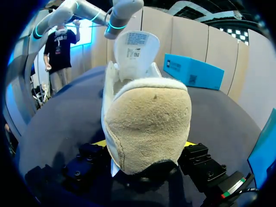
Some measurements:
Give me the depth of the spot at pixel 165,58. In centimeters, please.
61.4cm

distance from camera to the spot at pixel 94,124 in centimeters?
17.0cm

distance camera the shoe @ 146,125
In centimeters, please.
5.3cm

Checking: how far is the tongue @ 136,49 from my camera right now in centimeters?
12.4cm

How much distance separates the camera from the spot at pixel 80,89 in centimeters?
31.2cm

